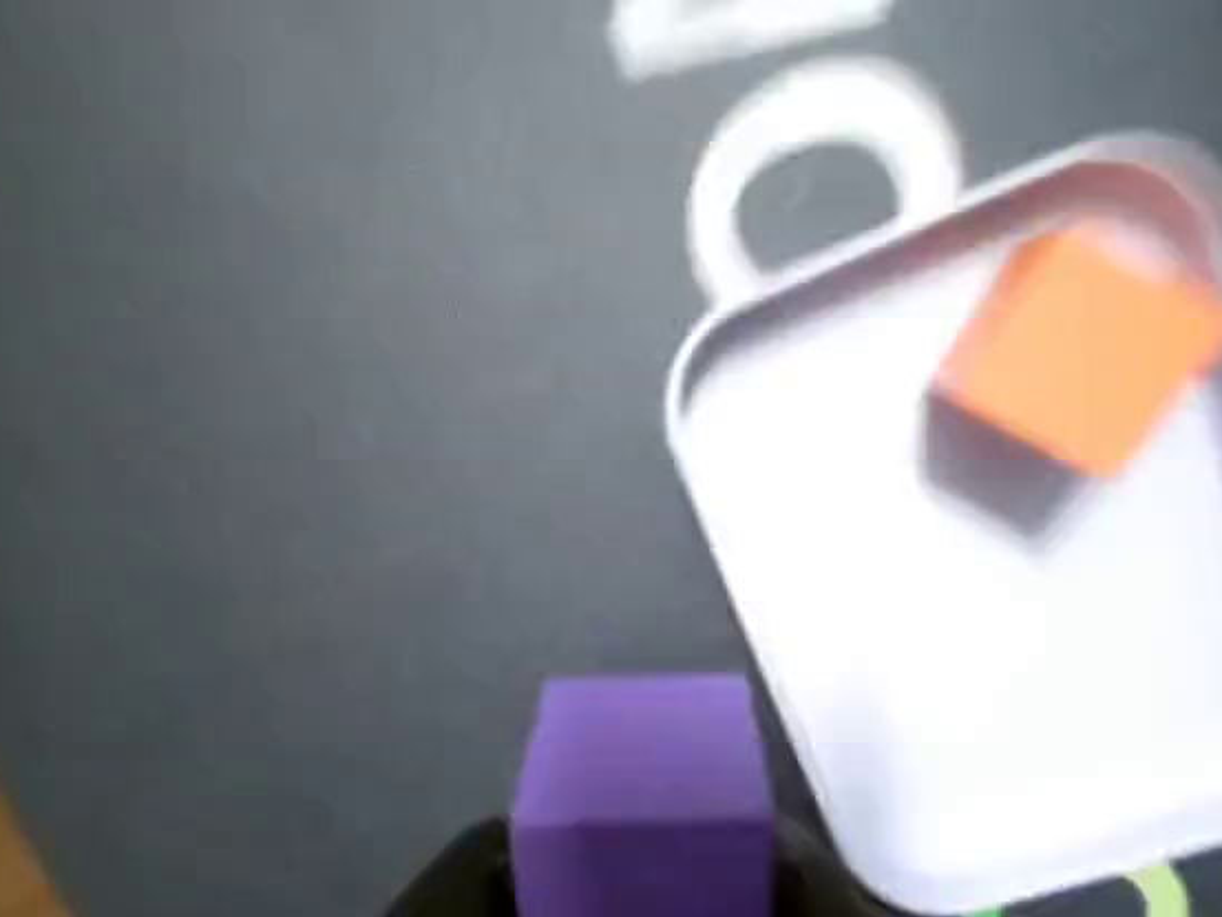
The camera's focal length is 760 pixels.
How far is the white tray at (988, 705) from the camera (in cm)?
13.4
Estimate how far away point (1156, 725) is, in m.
0.142
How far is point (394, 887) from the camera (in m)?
0.165
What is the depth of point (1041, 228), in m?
0.131
